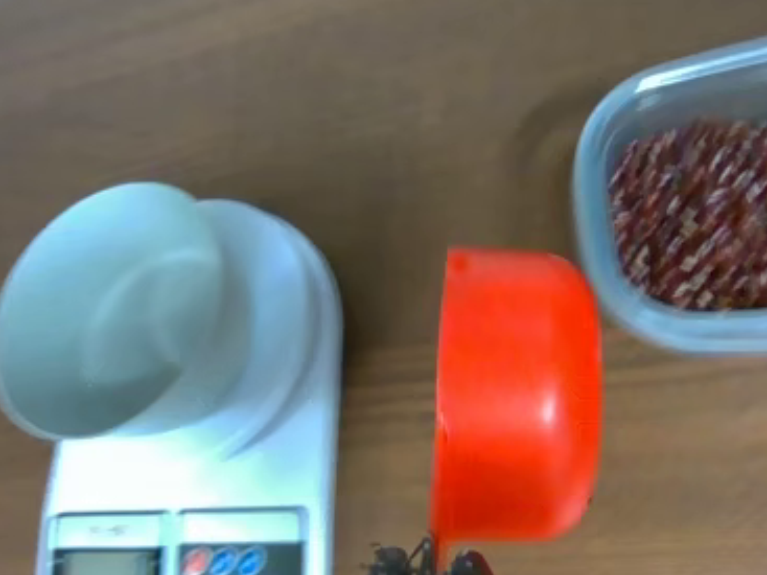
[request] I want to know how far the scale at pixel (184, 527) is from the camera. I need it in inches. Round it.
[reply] 13 in
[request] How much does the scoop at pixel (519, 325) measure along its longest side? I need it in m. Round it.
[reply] 0.04 m
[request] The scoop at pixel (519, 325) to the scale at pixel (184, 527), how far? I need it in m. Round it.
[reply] 0.27 m
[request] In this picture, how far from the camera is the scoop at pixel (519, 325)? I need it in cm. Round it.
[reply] 10 cm
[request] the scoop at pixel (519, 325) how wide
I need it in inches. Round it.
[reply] 1 in
